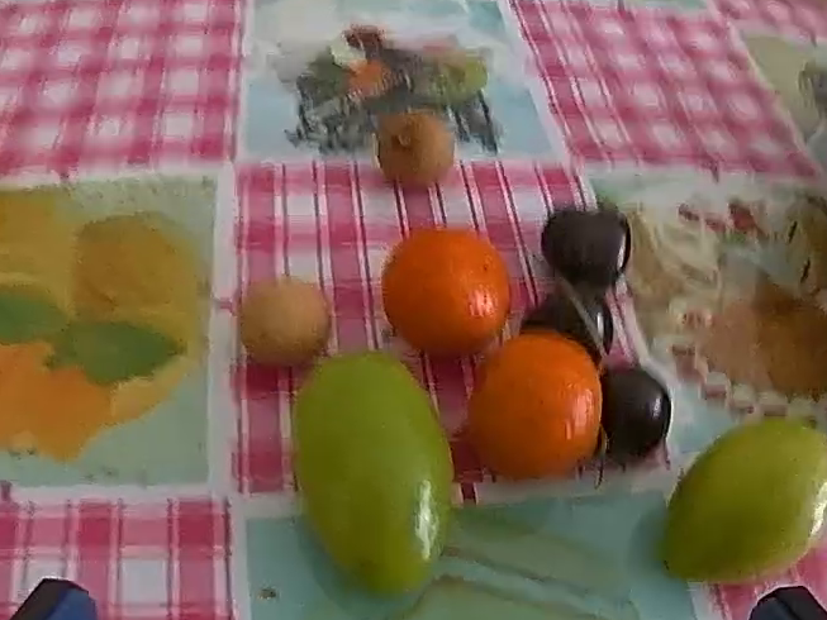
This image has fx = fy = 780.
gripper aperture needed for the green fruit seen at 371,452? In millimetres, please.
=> 34 millimeters
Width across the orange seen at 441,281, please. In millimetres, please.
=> 34 millimeters
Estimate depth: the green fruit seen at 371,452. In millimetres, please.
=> 166 millimeters
